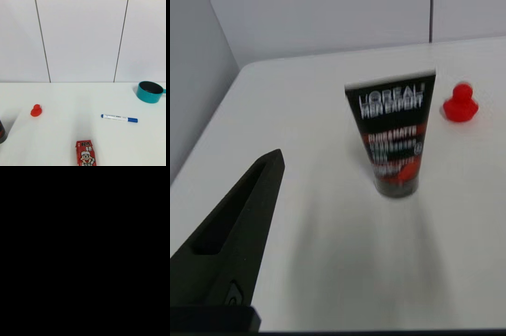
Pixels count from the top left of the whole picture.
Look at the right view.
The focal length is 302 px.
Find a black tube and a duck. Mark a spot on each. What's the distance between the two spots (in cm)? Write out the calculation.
Black tube: pixel (394, 135), depth ≈ 27.2 cm
Duck: pixel (461, 103), depth ≈ 39.5 cm
Gap across the image ≈ 11.0 cm
Depth gap = 39.5 - 27.2 = 12.3 cm
Straight-line distance = sqrt(gap across the image^2 + depth gap^2) = sqrt(11.0^2 + 12.3^2) = 16.5 cm
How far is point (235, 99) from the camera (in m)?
0.513
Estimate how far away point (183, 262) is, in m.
0.069
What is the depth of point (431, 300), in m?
0.245
